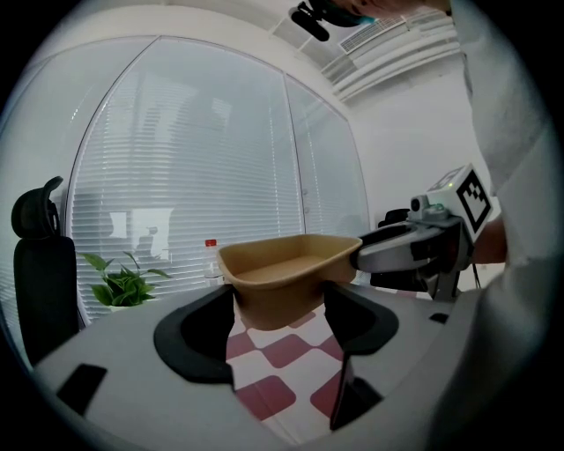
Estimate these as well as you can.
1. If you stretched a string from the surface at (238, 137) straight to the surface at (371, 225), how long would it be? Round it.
5 ft
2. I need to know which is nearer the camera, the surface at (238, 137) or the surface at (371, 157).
The surface at (238, 137)
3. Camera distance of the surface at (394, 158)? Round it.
4 ft
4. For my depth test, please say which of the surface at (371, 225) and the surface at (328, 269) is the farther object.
The surface at (371, 225)
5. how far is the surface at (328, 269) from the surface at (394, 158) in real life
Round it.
6 ft
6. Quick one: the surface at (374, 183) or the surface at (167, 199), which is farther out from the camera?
The surface at (374, 183)
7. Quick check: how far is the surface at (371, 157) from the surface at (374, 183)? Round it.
1 ft
